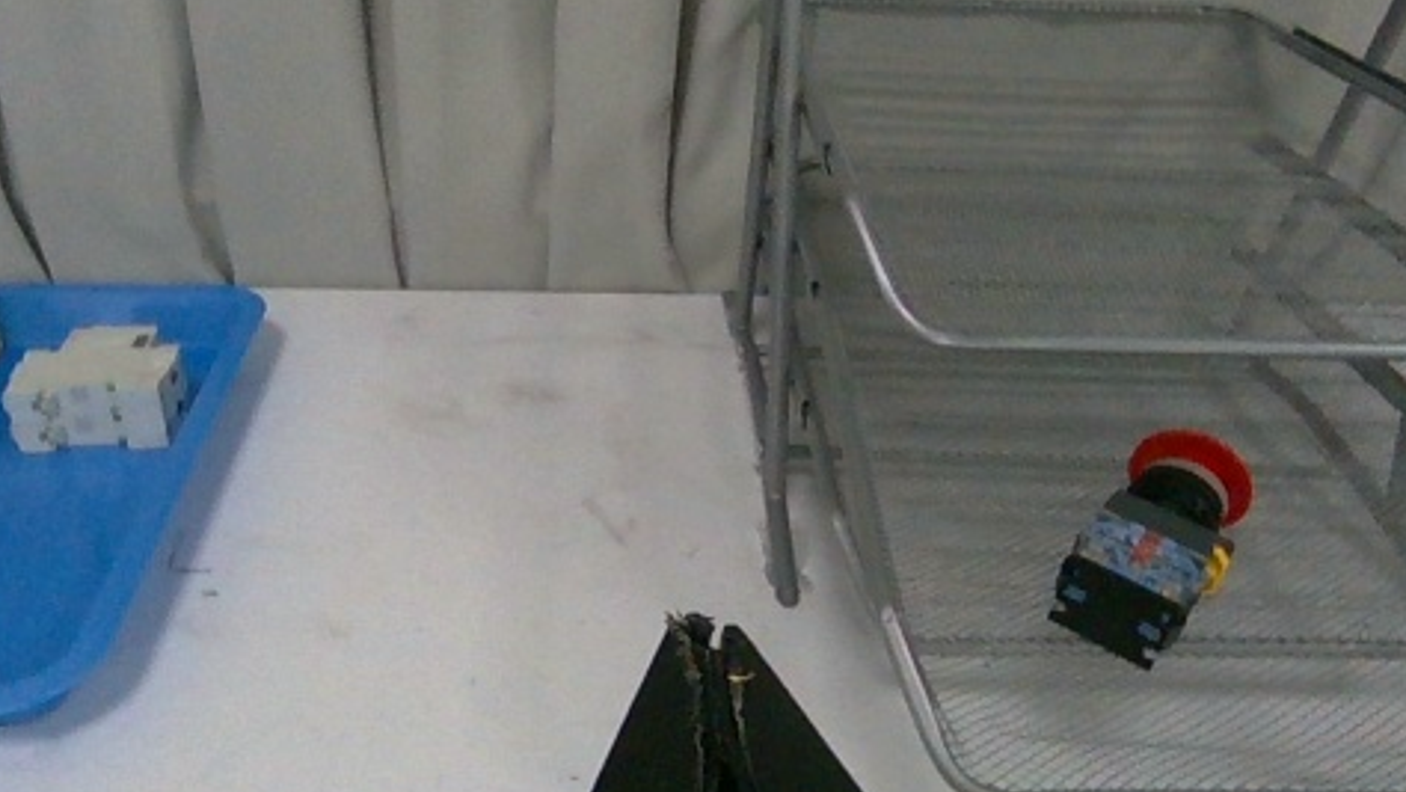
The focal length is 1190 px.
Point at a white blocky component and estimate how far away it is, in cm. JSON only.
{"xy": [111, 387], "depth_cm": 57.8}
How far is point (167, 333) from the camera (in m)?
0.674
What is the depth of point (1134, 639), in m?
0.349
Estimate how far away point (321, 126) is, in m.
0.660
